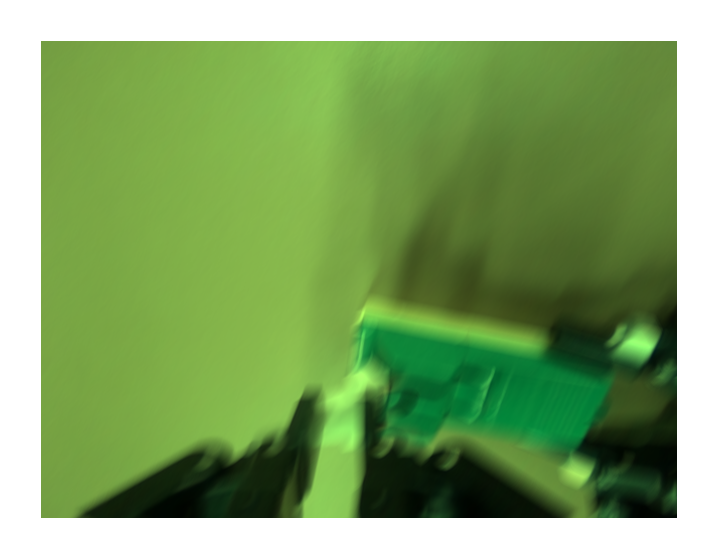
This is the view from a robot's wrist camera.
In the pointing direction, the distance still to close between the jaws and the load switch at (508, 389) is 15 millimeters.
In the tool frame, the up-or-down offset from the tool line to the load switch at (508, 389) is 7 millimeters up.
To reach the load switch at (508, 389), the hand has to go right.
